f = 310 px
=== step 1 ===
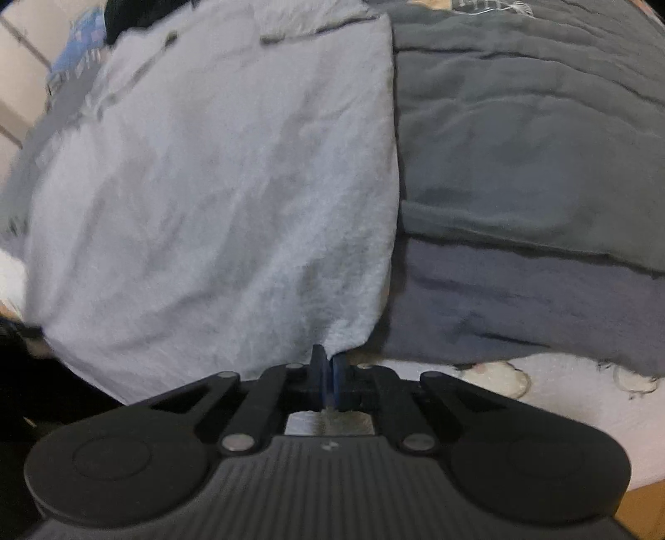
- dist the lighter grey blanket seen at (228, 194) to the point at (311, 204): 6 cm
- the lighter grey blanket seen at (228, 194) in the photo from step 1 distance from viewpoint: 19 cm
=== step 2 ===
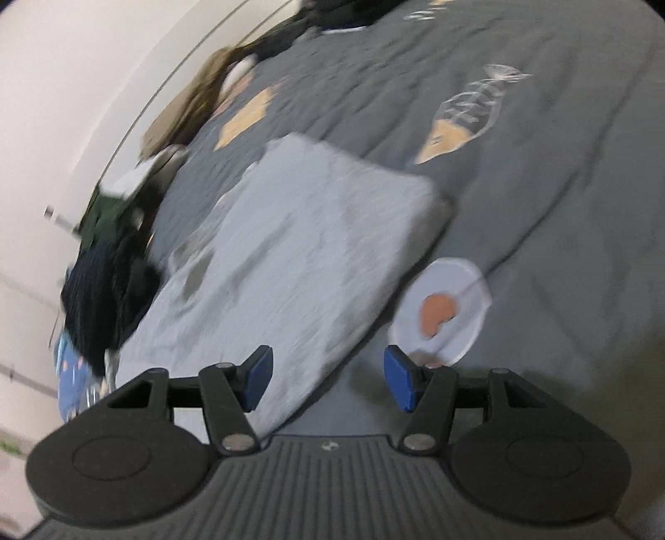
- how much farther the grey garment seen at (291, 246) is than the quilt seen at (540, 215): 12 cm
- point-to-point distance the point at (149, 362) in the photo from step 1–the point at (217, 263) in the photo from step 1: 9 cm
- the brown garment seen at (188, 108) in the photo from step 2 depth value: 109 cm
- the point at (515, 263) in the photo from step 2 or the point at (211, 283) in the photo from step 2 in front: the point at (515, 263) in the photo from step 2
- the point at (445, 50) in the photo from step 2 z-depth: 29 cm
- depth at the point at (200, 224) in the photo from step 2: 50 cm
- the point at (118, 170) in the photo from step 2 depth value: 140 cm
